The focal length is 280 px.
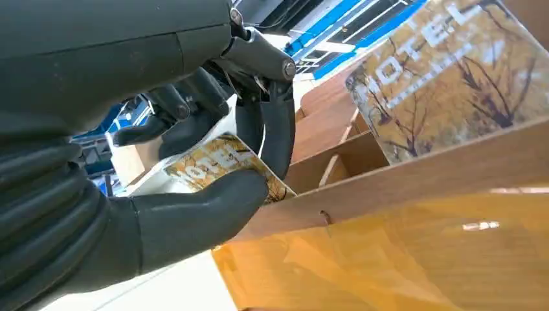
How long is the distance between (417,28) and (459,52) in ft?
0.05

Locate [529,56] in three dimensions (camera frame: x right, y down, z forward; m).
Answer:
(0.069, -0.028, 0.075)

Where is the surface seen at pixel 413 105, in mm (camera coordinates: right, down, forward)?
(46, -18, 95)

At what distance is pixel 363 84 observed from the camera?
0.346 feet

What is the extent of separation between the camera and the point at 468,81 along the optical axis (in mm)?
85

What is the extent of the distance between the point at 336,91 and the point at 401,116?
148mm

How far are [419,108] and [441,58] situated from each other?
0.02 meters

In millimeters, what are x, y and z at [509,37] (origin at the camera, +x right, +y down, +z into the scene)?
(65, -34, 78)

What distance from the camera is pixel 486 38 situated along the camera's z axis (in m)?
0.08

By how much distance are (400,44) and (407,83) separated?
14 millimetres

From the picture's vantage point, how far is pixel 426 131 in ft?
0.30

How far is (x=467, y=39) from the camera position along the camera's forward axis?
0.08 meters

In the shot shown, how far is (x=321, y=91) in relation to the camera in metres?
0.25

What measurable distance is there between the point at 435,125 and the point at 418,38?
0.03 meters

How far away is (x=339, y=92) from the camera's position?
0.778ft

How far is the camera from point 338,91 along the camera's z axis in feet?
0.78

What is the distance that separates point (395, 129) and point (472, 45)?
33 mm

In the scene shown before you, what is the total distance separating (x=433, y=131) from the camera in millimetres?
92
